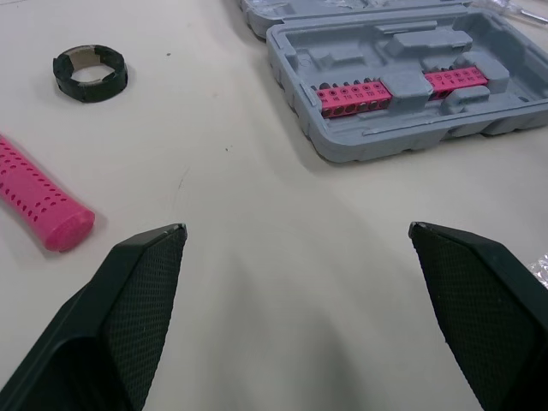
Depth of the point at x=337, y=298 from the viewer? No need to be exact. Roughly 142 mm
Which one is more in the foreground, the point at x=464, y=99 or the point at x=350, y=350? The point at x=350, y=350
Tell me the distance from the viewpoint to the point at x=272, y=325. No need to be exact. Roughly 134 mm
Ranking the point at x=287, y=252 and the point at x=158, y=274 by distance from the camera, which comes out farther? The point at x=287, y=252
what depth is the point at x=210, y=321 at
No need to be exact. Roughly 132 mm
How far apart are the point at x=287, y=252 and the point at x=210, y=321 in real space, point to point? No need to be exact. Roughly 45 mm
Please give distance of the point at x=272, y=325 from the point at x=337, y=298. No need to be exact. Roughly 30 mm
